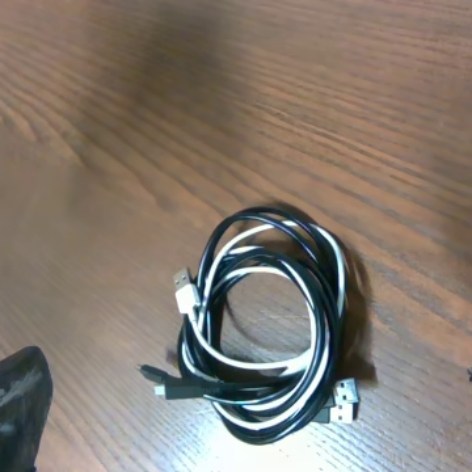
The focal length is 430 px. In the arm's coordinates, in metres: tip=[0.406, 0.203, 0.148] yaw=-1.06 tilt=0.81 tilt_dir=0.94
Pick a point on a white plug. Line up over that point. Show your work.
White plug: at (184, 289)
Going straight down, the gripper lands at: (367, 374)
Offset right in the picture ≈ -0.102 m
Offset up in the picture ≈ 0.048 m
Picture right, in the arm's axes = (cos(yaw), sin(yaw)) = (cos(-1.06), sin(-1.06)) = (0.489, -0.872)
Picture up, in the arm's axes = (-sin(yaw), cos(yaw)) = (0.872, 0.489)
Move = offset right × picture right + offset up × picture up = -0.102 × (0.489, -0.872) + 0.048 × (0.872, 0.489) = (-0.008, 0.112) m
New position = tip + move = (0.406, 0.203) + (-0.008, 0.112) = (0.398, 0.315) m
Distance to move = √((-0.008)² + 0.112²) = 0.112 m
Lined up to begin with (within 0.02 m)? 0.112 ≥ 0.02, so no
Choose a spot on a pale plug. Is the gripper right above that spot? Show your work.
Pale plug: at (345, 400)
Going straight down, the gripper lands at: (367, 374)
Offset right in the picture ≈ -0.009 m
Offset up in the picture ≈ -0.012 m
Picture right, in the arm's axes = (cos(yaw), sin(yaw)) = (cos(-1.06), sin(-1.06)) = (0.489, -0.872)
Picture up, in the arm's axes = (-sin(yaw), cos(yaw)) = (0.872, 0.489)
Move = offset right × picture right + offset up × picture up = -0.009 × (0.489, -0.872) + (-0.012) × (0.872, 0.489) = (-0.015, 0.002) m
New position = tip + move = (0.406, 0.203) + (-0.015, 0.002) = (0.391, 0.205) m
Distance to move = √((-0.015)² + 0.002²) = 0.015 m
Lined up (within 0.02 m)? 0.015 < 0.02, so yes
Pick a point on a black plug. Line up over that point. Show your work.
Black plug: at (157, 378)
Going straight down, the gripper lands at: (367, 374)
Offset right in the picture ≈ -0.117 m
Offset up in the picture ≈ -0.004 m
Picture right, in the arm's axes = (cos(yaw), sin(yaw)) = (cos(-1.06), sin(-1.06)) = (0.489, -0.872)
Picture up, in the arm's axes = (-sin(yaw), cos(yaw)) = (0.872, 0.489)
Move = offset right × picture right + offset up × picture up = -0.117 × (0.489, -0.872) + (-0.004) × (0.872, 0.489) = (-0.061, 0.100) m
New position = tip + move = (0.406, 0.203) + (-0.061, 0.100) = (0.345, 0.303) m
Distance to move = √((-0.061)² + 0.100²) = 0.117 m
Lined up to begin with (within 0.02 m)? 0.117 ≥ 0.02, so no
